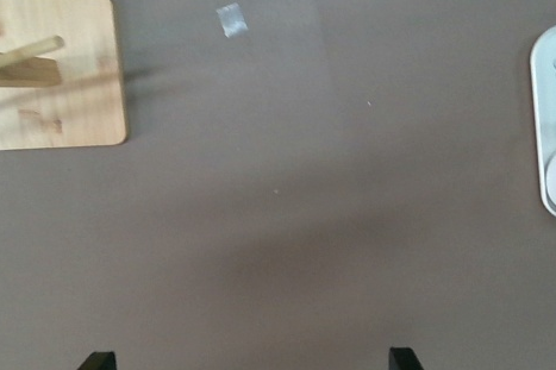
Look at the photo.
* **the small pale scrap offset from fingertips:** left: 47 millimeters, up: 210 millimeters, forward: 346 millimeters
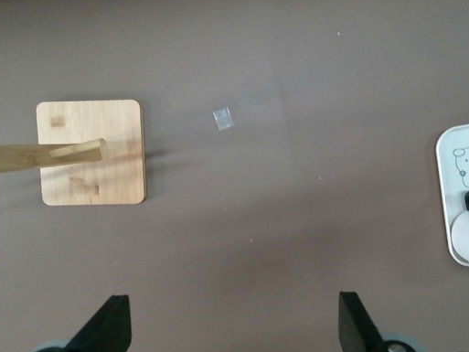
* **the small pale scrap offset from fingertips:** left: 45 millimeters, up: 108 millimeters, forward: 386 millimeters
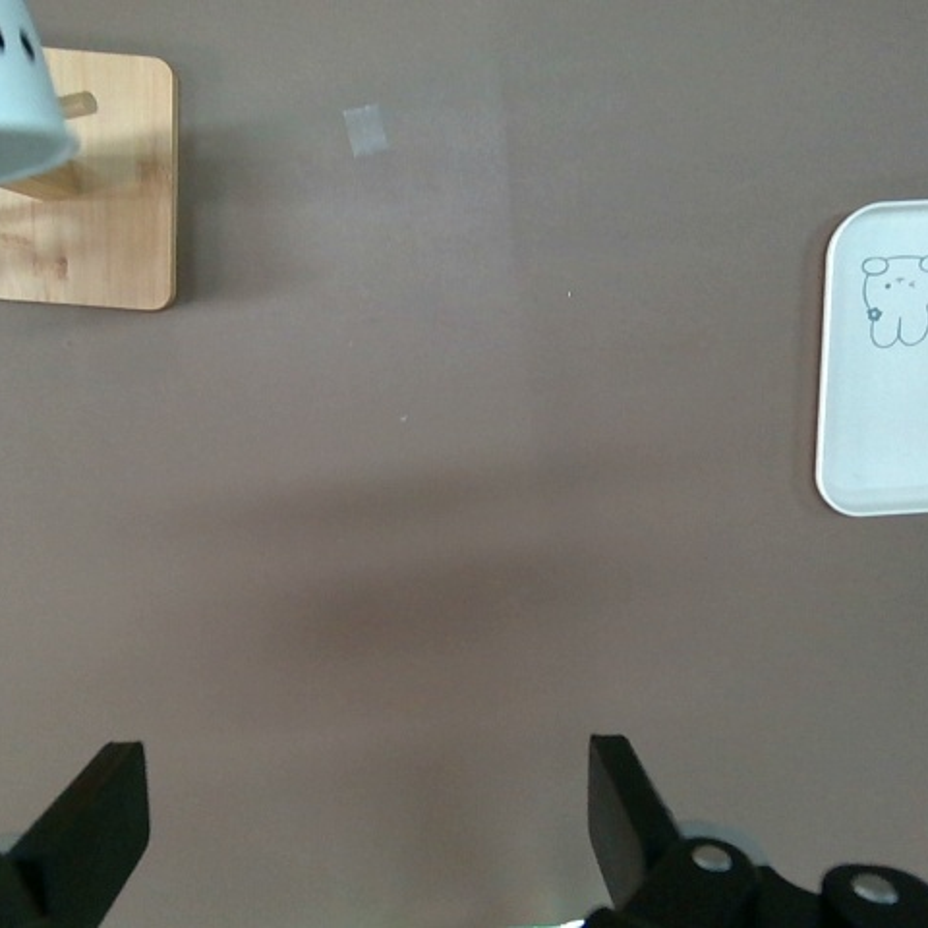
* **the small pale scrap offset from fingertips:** left: 27 millimeters, up: 264 millimeters, forward: 351 millimeters
